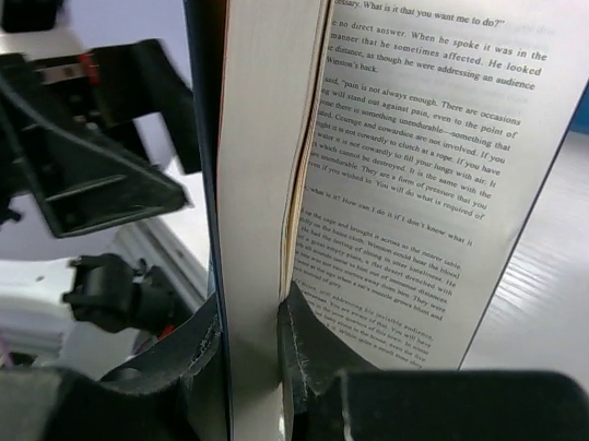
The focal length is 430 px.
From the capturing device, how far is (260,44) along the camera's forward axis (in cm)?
8.3

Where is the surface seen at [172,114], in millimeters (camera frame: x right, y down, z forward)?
(-89, -77, 312)

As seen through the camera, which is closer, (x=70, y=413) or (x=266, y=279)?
(x=70, y=413)

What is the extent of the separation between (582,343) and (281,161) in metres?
0.29

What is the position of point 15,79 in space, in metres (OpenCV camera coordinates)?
(-0.143, -0.073, 0.215)

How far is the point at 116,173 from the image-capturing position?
22.4 cm

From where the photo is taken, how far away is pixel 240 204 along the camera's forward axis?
0.315 feet

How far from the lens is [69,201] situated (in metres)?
0.23

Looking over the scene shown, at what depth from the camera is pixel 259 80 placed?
3.39 inches

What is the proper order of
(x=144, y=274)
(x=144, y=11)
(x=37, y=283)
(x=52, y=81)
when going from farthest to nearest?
(x=144, y=11)
(x=144, y=274)
(x=37, y=283)
(x=52, y=81)

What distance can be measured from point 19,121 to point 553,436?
256 millimetres

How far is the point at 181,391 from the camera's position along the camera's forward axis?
5.9cm

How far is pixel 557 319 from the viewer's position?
12.05 inches

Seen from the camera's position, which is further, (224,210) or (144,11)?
(144,11)

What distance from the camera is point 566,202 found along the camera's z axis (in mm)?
331

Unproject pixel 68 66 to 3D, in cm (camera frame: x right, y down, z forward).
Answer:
(-14.0, -9.6, 26.1)

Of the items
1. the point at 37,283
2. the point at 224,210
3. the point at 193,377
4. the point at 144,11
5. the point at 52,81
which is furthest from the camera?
the point at 144,11

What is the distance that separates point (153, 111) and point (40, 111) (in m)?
0.10

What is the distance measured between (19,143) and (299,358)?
0.21m

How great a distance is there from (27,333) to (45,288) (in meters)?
0.30

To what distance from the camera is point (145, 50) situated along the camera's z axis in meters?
0.30

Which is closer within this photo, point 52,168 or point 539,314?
point 52,168

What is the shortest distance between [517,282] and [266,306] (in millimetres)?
287
